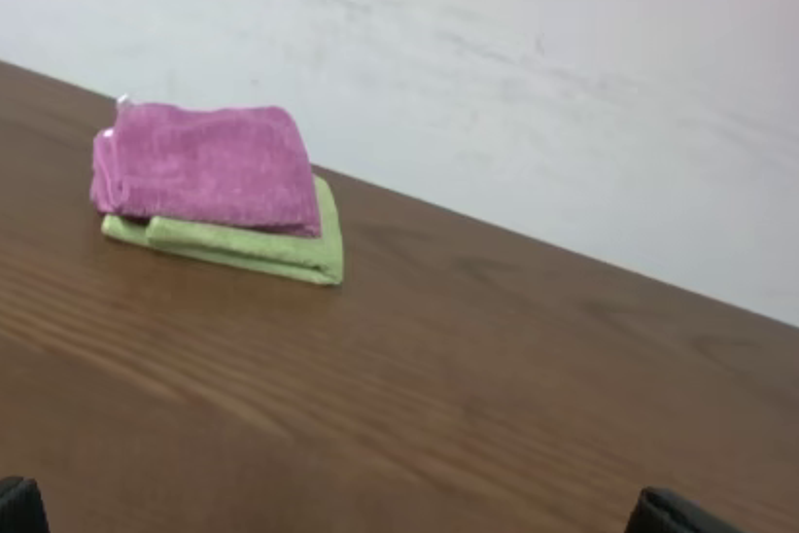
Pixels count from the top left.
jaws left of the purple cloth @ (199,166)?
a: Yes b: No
b
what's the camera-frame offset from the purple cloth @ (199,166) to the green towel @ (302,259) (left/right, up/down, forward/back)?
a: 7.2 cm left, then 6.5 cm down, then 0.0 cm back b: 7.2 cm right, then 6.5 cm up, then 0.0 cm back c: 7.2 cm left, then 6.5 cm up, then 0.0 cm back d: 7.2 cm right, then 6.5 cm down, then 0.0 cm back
d
